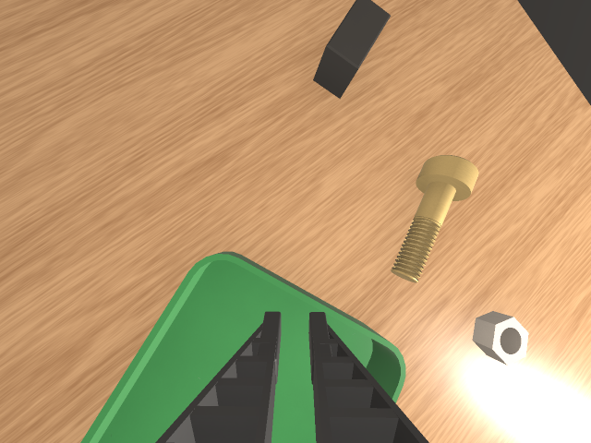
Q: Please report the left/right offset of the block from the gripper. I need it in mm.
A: Right 37 millimetres
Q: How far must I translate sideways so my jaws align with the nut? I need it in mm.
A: Right 176 millimetres
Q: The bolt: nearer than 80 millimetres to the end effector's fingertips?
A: No
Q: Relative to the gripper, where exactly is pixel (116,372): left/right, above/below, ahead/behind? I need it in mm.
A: Left 113 millimetres, down 66 millimetres, forward 28 millimetres
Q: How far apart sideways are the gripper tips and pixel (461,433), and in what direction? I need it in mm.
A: Right 132 millimetres
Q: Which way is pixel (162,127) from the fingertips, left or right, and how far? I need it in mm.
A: Left 94 millimetres
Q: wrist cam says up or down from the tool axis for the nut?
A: Down
